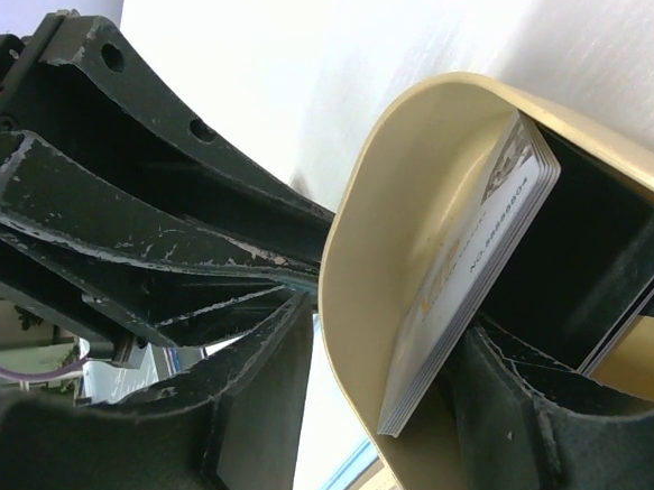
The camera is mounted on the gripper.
what depth is the grey-white card at <468, 264> at
Give it in centimeters. -> Approx. 11.1 cm
Which of these is closer to the viewer: the spot at pixel <496, 331> or the tray wall at <381, 192>? -> The spot at pixel <496, 331>
Could you estimate how far the black card at <585, 259> is from the camera in centimeters? -> Approx. 11.0 cm
Verify: the spot at pixel <27, 294> has smaller depth from the camera than the orange card at <651, 359>. -> No
Does the spot at pixel <565, 381> fall at a range of less than 6 cm from the camera? -> No
Can you tell me which is farther away, the spot at pixel <30, 148> or the spot at pixel <408, 183>? -> The spot at pixel <408, 183>
Is it more than 30 cm from the camera to the spot at pixel <297, 398>? -> No
Quick one: depth of the spot at pixel <270, 228> in centimeters? -> Approx. 17.9 cm
